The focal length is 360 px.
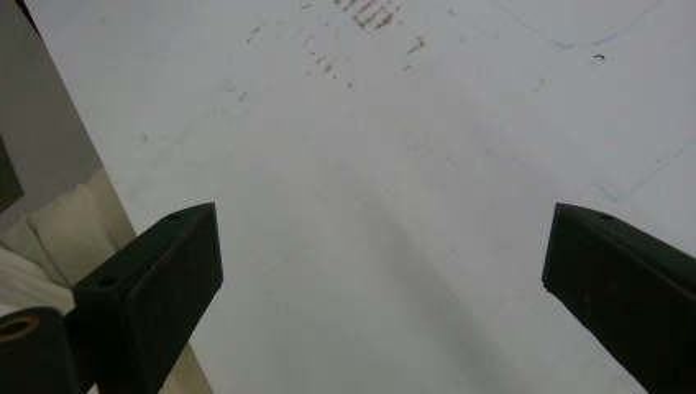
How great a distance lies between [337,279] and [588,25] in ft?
0.718

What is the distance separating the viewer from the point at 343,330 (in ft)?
0.653

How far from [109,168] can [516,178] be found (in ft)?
0.949

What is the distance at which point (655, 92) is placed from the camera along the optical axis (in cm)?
19.7

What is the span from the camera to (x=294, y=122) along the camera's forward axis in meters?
0.249

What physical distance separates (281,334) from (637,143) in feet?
0.734

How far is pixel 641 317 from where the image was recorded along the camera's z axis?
2.71 inches

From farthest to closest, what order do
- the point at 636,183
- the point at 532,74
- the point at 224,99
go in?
the point at 224,99, the point at 532,74, the point at 636,183

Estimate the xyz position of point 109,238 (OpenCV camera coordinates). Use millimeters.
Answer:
(-276, 49, 411)

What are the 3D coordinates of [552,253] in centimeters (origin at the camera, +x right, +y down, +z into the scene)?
(5.4, 1.5, 9.4)

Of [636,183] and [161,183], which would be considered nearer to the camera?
[636,183]

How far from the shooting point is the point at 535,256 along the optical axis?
0.187 metres

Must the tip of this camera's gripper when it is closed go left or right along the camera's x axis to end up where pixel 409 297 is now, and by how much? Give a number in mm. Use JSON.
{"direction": "right", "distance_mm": 25}

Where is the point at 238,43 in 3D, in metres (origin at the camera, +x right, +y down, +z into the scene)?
(-0.086, -0.121, 0.282)

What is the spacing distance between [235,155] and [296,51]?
0.296 ft

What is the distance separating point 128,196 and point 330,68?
0.176 metres

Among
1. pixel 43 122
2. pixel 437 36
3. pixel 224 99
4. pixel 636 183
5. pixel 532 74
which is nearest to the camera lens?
pixel 636 183

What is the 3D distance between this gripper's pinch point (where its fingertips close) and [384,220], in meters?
0.102

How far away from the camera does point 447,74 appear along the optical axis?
0.762ft

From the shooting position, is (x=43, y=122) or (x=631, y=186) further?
(x=43, y=122)

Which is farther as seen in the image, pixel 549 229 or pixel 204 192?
pixel 204 192

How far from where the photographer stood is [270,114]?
0.256m

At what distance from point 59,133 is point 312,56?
1231 millimetres

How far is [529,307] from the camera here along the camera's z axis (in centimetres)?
18.0

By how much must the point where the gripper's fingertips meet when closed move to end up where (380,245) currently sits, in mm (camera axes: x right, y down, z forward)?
(10, 22, 97)

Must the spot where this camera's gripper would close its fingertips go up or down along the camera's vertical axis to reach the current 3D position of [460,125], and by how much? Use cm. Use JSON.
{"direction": "up", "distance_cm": 5.0}

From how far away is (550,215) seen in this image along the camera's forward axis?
0.627ft
